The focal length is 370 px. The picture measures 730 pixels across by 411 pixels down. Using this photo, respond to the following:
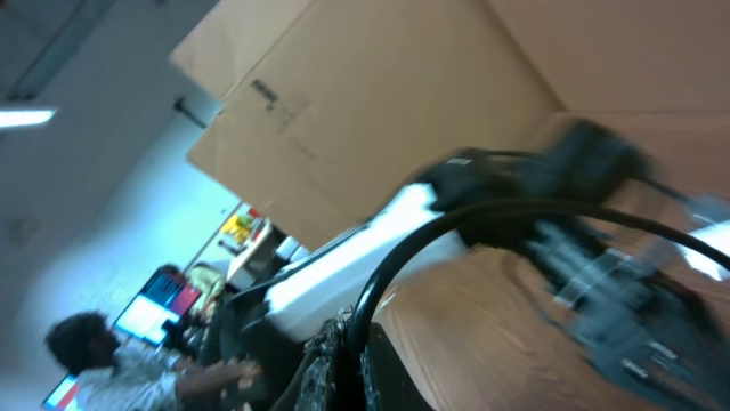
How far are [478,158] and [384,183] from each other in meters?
0.672

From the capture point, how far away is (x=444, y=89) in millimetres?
980

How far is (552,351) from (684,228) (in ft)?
0.923

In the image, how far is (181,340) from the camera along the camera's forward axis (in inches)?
97.05

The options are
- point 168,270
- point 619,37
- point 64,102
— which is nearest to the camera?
point 619,37

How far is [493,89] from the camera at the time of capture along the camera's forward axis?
39.65 inches

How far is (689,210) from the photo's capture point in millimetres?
588

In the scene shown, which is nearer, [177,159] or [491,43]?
[491,43]

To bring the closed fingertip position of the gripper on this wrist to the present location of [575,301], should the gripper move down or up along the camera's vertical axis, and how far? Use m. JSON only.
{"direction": "down", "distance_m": 0.042}

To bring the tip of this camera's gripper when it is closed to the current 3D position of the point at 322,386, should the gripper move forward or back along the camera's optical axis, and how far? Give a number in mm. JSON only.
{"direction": "back", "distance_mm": 34}

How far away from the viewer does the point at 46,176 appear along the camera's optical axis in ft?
11.819

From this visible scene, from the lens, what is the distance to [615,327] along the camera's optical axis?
25.1 cm

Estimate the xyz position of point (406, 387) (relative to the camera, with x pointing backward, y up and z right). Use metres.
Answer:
(-0.061, -0.030, 0.007)

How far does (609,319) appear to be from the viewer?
10.08 inches

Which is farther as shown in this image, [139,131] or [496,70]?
[139,131]

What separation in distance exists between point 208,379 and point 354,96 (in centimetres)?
126.1

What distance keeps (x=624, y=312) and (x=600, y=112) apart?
825 millimetres

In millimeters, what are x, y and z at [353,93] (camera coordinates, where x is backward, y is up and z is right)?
(-934, 278, -22)

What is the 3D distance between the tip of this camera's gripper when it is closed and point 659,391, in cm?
25.2

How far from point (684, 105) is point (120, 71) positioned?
13.884 ft

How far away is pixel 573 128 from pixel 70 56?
445.4 centimetres

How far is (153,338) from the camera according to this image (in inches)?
100.48

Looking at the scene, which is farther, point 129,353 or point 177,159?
point 177,159

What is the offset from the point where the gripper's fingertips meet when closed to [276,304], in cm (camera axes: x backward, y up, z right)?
(-25.5, -6.0, -8.0)

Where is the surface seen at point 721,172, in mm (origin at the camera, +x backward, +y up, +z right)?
(-591, 49, 579)

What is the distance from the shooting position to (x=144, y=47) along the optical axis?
3541 mm

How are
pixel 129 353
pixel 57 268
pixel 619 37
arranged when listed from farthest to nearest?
pixel 57 268 > pixel 129 353 > pixel 619 37
